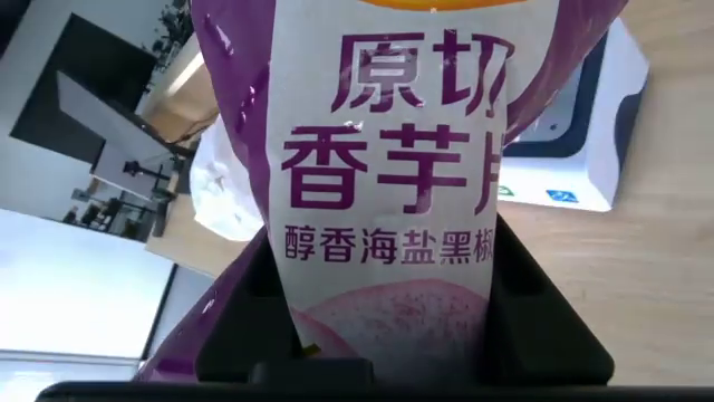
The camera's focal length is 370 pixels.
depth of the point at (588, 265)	23.9 centimetres
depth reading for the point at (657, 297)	20.9 centimetres
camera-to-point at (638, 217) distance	22.8 centimetres
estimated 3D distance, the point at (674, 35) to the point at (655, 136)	7.7 centimetres
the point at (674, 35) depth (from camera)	25.0 centimetres
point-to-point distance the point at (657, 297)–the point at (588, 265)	3.9 centimetres
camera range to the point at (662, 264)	21.2 centimetres
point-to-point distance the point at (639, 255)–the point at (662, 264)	1.2 centimetres
